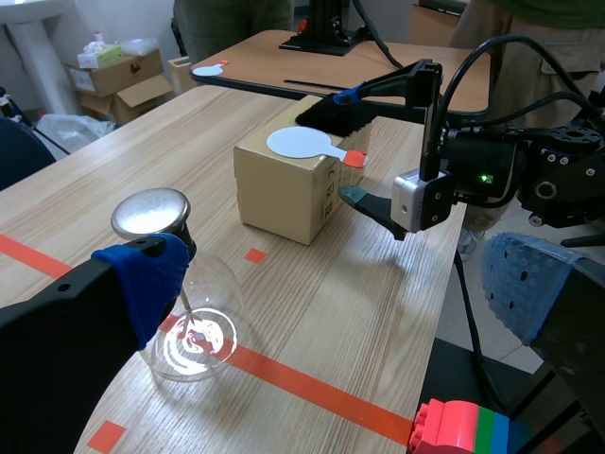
[request] Of point (546, 189) and point (74, 70), which is a longer way from the camera?
[reply] Point (74, 70).
[request] Less than 1.1 m between the lens and point (47, 98)?
[reply] No.
[request] Point (114, 127) to point (74, 70), how far in m? No need to be exact.
[reply] 0.3 m.
[request] Which is nearer to us in this shot, point (128, 416) or point (56, 141)?
[reply] Point (128, 416).
